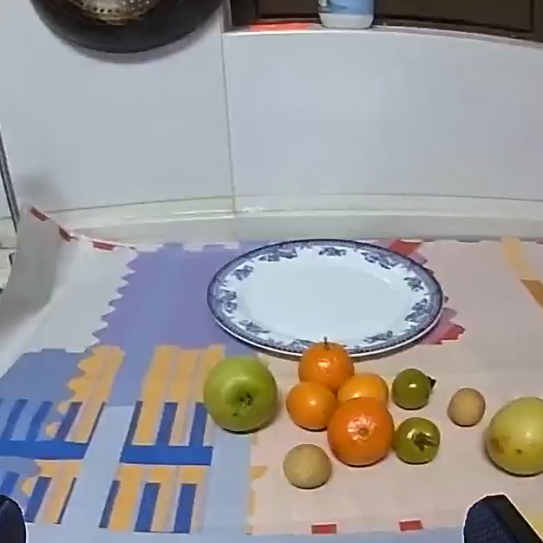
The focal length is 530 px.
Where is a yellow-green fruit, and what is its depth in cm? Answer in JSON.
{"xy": [522, 441], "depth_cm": 28.3}
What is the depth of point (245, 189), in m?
0.577
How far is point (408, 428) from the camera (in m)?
0.315
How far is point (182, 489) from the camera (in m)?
0.318
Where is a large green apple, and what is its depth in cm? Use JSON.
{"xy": [238, 389], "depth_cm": 33.8}
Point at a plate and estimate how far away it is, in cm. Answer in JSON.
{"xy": [286, 296], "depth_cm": 50.4}
